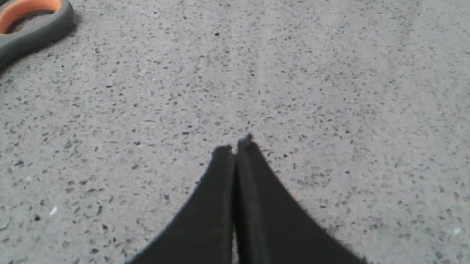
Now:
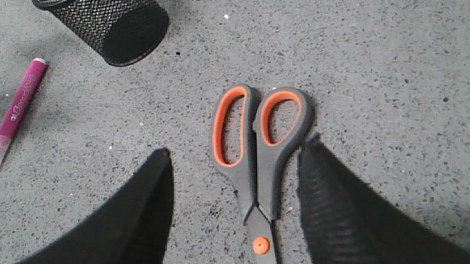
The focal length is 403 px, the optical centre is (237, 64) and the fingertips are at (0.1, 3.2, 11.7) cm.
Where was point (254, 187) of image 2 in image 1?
out of view
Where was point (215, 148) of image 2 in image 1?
out of view
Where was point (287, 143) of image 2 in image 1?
[22, 35]
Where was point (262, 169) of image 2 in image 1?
out of view
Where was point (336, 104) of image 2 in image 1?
[104, 24]
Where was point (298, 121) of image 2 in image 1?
[46, 21]
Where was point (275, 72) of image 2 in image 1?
out of view
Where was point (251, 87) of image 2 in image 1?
out of view
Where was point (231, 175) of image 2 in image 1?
out of view
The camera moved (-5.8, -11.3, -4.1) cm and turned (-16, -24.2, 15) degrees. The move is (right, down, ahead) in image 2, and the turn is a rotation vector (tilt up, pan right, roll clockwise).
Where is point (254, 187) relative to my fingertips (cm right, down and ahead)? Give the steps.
Same point in image 1: out of view, so can't triangulate
Estimated depth ≈ 26.7 cm
Right of the camera = (x - centre x) × depth / focal length = (254 - 237) × 26.7 / 403 = 1.1 cm
Down from the camera = (y - centre y) × depth / focal length = (187 - 64) × 26.7 / 403 = 8.1 cm
Offset = (right, down, depth) - fingertips = (1.1, 8.1, 26.7) - (0.1, 3.2, 11.7) = (1.0, 4.9, 15.0) cm
Is that point where the fingertips would close? no
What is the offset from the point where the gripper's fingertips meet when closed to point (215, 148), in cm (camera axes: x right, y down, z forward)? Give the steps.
Same point in image 1: out of view, so can't triangulate
Estimated depth ≈ 29.4 cm
Right of the camera = (x - centre x) × depth / focal length = (215 - 237) × 29.4 / 403 = -1.6 cm
Down from the camera = (y - centre y) × depth / focal length = (148 - 64) × 29.4 / 403 = 6.1 cm
Offset = (right, down, depth) - fingertips = (-1.6, 6.1, 29.4) - (0.1, 3.2, 11.7) = (-1.7, 2.9, 17.7) cm
Is that point where the fingertips would close? no
